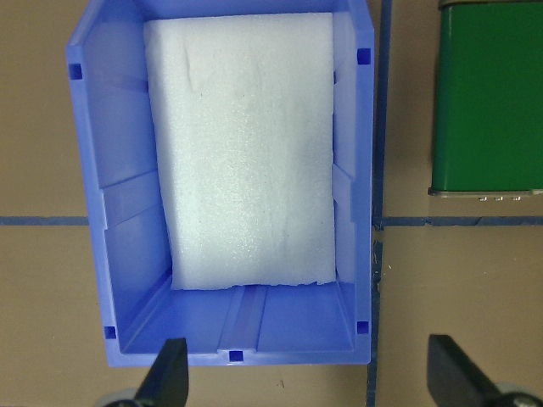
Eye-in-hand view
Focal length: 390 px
1. From this vantage point, how far off is point (x=95, y=310)? [cm] A rough figure will do. Spell it out.
Forty-five centimetres.
2. Where along the depth axis is point (x=202, y=32), counting from the camera? [cm] A rough figure will do. Spell it out.
Thirty-six centimetres.
3. Give the 3D distance separating point (x=495, y=278) and point (x=202, y=32). [cm] A rough figure will do. Spell it out.
Thirty-nine centimetres.
4. Can you tell how far point (x=495, y=278) is from the camera? [cm] A rough figure will do. Spell it out.
Forty-two centimetres.
5. Check: point (x=423, y=292) nearer than 17 centimetres to camera? (yes/no)
No.
6. How much farther off is point (x=322, y=139) than point (x=272, y=347)? [cm] A rough figure will do. Spell it out.
Six centimetres.
7. How much distance lies between point (x=272, y=347) and point (x=423, y=292), point to point? [cm] A rough figure will do. Spell it out.
Twenty-one centimetres.
